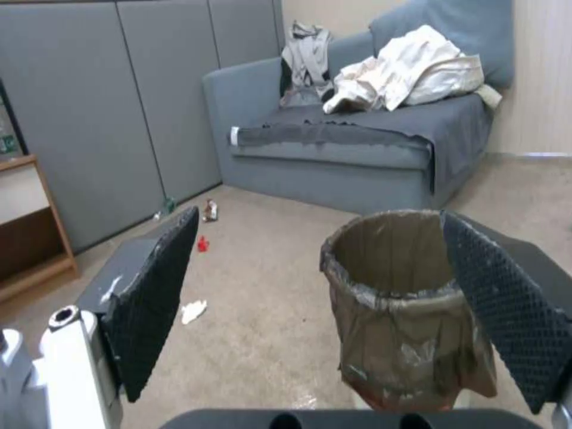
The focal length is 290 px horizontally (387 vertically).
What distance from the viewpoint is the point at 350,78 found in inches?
58.35

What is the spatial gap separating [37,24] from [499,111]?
7.162 feet

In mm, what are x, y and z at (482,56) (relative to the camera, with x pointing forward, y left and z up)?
(1252, -846, 536)

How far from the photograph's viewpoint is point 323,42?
177.5cm

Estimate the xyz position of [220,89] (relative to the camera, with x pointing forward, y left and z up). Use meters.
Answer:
(1.751, 0.397, 0.593)

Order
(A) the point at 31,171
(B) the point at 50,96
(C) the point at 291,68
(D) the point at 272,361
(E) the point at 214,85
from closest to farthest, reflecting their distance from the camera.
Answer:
(D) the point at 272,361 → (A) the point at 31,171 → (B) the point at 50,96 → (E) the point at 214,85 → (C) the point at 291,68

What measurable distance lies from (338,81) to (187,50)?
3.082 ft

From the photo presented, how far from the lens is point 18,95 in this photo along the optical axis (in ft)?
4.304

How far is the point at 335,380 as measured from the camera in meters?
0.621

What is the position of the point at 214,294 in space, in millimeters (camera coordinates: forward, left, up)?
(979, 241, -184)

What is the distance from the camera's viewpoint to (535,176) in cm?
119.7

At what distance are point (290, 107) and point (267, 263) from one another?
3.445 ft

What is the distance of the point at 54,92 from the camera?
4.571 feet

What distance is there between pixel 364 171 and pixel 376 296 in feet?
2.688

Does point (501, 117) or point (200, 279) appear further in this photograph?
point (501, 117)

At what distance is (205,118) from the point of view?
1926 mm

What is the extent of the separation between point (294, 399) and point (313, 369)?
71mm

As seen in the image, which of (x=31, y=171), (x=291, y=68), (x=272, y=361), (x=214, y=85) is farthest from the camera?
(x=291, y=68)

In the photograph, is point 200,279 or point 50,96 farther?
point 50,96

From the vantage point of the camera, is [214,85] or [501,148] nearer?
[501,148]

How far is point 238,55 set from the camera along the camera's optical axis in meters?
2.007

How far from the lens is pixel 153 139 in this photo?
1732 millimetres

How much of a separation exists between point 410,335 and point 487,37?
1305mm
